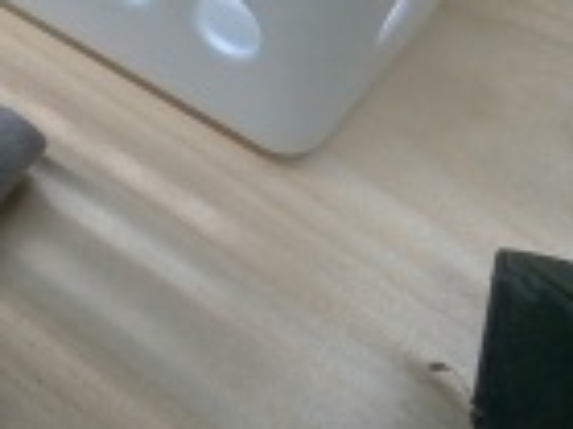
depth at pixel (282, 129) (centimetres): 12
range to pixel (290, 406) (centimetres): 11
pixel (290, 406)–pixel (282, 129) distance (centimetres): 4
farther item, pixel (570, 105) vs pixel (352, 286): pixel (570, 105)
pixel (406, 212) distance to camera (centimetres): 13
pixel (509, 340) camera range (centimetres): 9
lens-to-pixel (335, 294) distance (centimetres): 12
